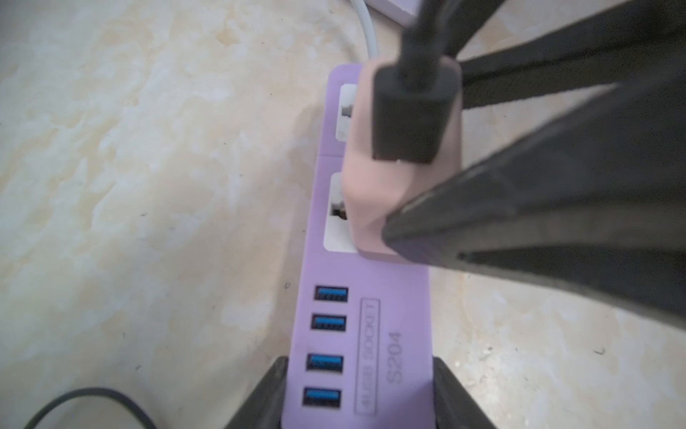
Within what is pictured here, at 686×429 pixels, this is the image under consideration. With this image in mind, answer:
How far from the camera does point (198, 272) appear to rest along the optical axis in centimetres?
11.0

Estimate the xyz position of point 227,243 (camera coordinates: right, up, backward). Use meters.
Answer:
(-0.057, -0.011, -0.115)

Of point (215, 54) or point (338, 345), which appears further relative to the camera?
point (215, 54)

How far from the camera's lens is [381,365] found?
0.073 m

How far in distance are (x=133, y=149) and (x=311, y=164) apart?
98 mm

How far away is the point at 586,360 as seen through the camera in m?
0.105

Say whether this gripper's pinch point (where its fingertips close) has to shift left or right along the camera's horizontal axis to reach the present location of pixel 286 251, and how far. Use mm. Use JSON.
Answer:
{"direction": "left", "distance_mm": 29}

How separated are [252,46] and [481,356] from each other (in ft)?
0.695

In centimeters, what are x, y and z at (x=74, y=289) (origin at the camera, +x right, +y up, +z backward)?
(-12.1, -2.9, -10.6)

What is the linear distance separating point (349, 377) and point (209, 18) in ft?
0.740

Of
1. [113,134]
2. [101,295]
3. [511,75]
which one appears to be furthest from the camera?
[113,134]

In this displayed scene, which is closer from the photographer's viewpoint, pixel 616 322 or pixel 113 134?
pixel 616 322

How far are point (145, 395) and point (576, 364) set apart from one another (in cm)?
17.9

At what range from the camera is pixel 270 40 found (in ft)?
0.537

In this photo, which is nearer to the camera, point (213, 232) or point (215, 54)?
point (213, 232)

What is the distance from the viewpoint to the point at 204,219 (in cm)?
11.9

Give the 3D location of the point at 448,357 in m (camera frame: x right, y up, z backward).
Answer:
(0.043, -0.055, -0.102)

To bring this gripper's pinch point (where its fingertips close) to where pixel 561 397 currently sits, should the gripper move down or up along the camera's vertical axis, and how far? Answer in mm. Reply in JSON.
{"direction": "down", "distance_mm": 19}

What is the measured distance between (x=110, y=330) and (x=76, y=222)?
56 mm

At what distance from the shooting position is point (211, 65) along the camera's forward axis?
0.154 metres

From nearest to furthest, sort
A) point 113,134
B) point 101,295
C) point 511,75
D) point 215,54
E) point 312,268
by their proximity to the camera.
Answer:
point 511,75
point 312,268
point 101,295
point 113,134
point 215,54

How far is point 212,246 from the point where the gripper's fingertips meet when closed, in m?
0.077

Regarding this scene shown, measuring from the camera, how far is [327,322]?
0.078m

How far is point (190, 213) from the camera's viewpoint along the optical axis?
120mm

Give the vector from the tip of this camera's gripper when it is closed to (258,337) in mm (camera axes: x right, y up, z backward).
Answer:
(-37, 4, -6)

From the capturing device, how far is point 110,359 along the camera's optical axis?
97 millimetres

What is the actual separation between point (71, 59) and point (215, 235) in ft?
0.510
